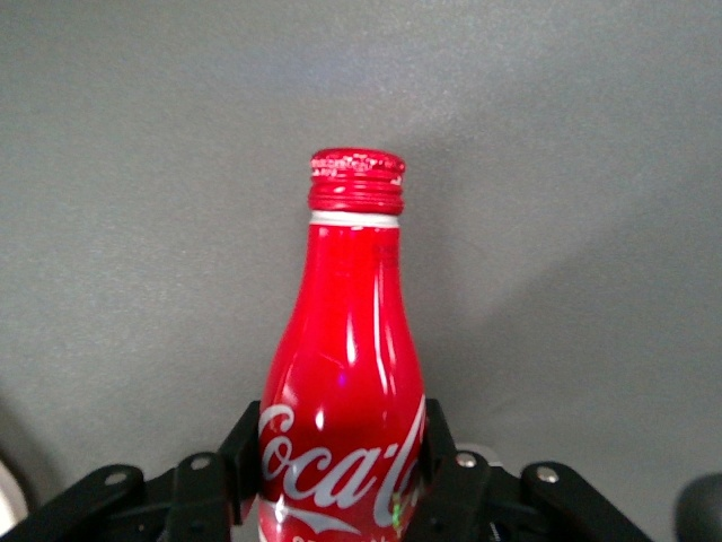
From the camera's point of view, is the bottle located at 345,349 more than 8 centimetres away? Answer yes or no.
yes
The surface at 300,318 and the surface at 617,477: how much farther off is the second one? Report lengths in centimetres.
5.1 centimetres
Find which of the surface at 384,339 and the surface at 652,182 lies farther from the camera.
the surface at 652,182
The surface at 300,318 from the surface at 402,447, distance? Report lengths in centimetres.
4.2 centimetres
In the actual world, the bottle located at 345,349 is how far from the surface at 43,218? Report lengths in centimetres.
12.9 centimetres
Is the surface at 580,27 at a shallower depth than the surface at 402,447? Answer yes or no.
no
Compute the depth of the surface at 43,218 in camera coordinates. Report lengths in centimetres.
15.7 centimetres
